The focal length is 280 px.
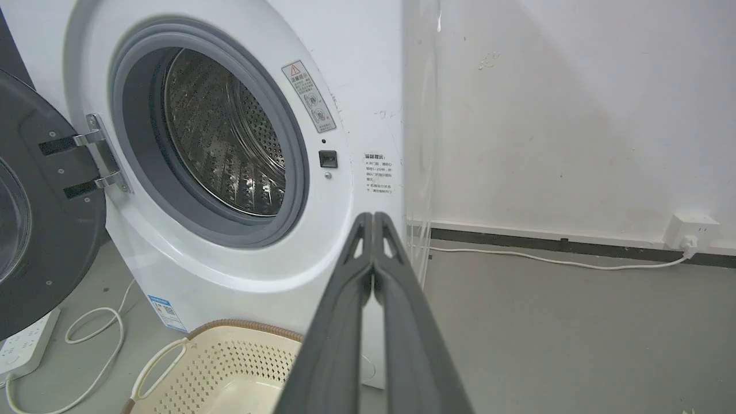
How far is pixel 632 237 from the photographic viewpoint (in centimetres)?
77.2

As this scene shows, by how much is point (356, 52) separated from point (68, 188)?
51.0cm

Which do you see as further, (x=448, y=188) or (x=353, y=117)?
(x=448, y=188)

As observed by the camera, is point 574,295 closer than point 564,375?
No

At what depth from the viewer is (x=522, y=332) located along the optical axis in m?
0.644

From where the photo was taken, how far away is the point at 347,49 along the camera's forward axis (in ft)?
0.866

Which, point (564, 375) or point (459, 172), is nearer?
point (564, 375)

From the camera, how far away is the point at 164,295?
61.1cm

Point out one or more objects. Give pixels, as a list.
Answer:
- socket [690, 230]
- power strip [23, 339]

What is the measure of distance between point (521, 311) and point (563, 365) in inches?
5.73

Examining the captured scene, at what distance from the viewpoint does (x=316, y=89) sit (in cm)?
31.0

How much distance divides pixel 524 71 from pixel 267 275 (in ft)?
2.402

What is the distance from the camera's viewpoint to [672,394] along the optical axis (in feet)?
1.609

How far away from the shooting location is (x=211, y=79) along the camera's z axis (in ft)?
1.475

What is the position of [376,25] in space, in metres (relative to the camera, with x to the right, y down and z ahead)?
(0.008, -0.158, 0.247)

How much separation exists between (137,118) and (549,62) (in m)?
0.845

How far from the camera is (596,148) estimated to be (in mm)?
699

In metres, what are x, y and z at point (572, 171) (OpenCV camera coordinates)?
(0.550, -0.087, 0.740)
